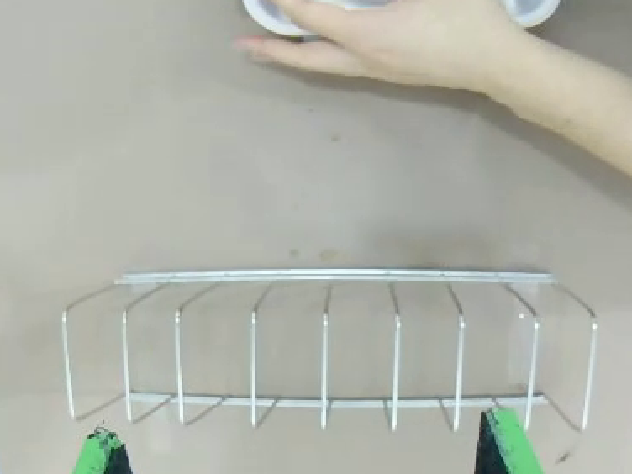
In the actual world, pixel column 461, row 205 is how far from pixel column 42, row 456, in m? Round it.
0.37 metres

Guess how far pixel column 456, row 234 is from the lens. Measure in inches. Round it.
16 inches

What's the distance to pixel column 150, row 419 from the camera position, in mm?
425 millimetres

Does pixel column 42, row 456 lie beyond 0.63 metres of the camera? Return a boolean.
false

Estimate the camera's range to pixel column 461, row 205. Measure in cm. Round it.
40 centimetres

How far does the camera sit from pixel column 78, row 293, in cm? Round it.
43 centimetres

